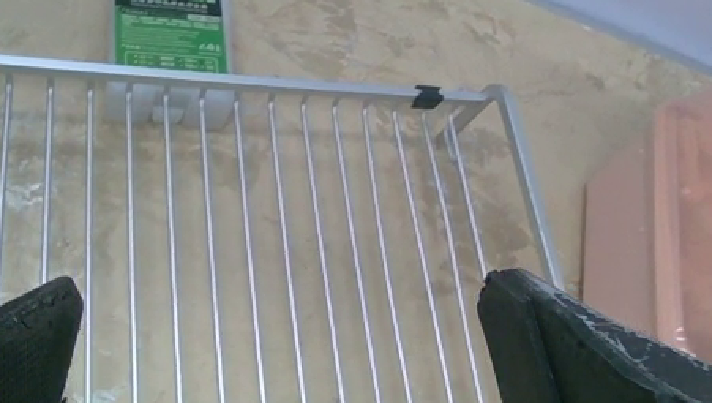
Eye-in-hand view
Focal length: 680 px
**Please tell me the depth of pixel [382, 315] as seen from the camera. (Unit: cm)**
Its depth is about 48.3 cm.

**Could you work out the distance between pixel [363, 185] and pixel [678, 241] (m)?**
approx 0.220 m

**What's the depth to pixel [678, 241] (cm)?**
I'd say 45.7 cm.

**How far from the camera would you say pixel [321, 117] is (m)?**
Around 0.532 m.

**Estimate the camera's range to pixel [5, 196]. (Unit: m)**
I'd say 0.412 m.

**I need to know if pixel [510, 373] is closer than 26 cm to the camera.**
yes

